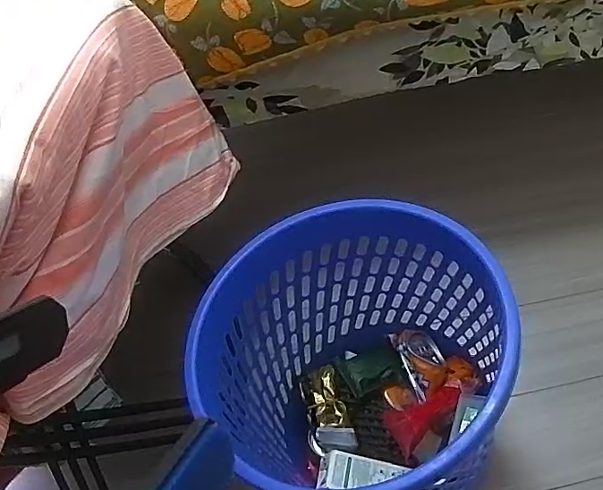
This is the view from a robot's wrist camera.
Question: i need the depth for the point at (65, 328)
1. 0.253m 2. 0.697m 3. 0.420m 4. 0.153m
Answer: 4

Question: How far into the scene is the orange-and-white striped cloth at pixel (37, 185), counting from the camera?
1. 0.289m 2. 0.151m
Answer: 1

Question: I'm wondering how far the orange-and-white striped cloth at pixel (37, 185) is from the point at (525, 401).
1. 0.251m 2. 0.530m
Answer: 2

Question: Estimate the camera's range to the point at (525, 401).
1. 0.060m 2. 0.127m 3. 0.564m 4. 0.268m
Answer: 3

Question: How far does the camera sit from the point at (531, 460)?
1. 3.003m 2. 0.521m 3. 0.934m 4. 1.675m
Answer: 2

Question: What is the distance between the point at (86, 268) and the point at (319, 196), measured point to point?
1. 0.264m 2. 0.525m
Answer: 2

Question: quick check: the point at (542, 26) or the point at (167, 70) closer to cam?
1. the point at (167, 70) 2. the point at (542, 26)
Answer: 1

